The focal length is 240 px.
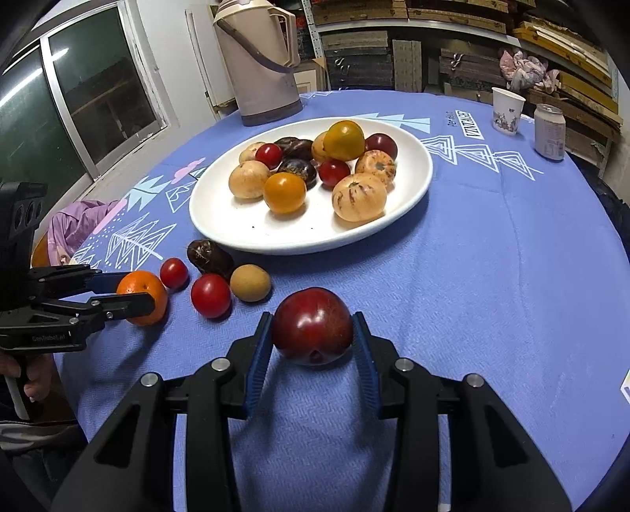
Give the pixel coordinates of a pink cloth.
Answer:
(78,224)

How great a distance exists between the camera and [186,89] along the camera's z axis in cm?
107.5

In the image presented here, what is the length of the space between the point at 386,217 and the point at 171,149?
1504 millimetres

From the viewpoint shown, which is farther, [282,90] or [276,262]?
[282,90]

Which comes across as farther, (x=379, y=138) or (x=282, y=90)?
(x=282, y=90)

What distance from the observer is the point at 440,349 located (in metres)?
0.123

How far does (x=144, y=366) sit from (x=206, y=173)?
0.225m

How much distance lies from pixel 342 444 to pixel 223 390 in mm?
77

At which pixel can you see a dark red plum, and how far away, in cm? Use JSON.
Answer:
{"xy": [311, 326], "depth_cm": 10.2}

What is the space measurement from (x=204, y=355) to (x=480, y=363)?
0.595 feet

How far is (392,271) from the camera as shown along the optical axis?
16.7 centimetres

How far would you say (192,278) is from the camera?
20.2 cm

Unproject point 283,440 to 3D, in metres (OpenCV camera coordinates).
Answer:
(-0.015, 0.100, 0.106)

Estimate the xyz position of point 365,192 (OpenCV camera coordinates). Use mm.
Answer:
(39, -49, 168)

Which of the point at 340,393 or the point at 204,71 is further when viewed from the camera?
the point at 204,71

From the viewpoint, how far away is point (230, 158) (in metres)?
0.294

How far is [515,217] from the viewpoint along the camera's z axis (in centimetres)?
17.2

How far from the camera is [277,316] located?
0.113 m

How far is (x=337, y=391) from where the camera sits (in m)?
0.121
